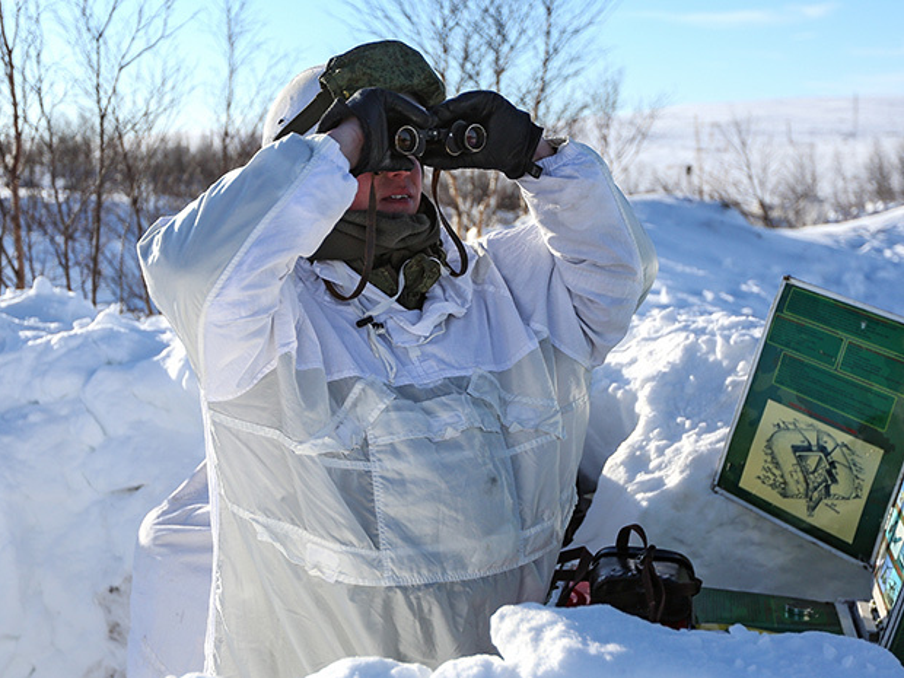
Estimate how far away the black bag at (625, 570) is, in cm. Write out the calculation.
Endpoints: (558, 558), (702, 585)
Physical span ≈ 27.5 cm
Span in the image = sqrt((702 - 558)^2 + (585 - 558)^2) = 147 px
Focal length ≈ 910 px
Distance = focal length * physical span / span in the image = 910 * 27.5 / 147 = 170.2 cm
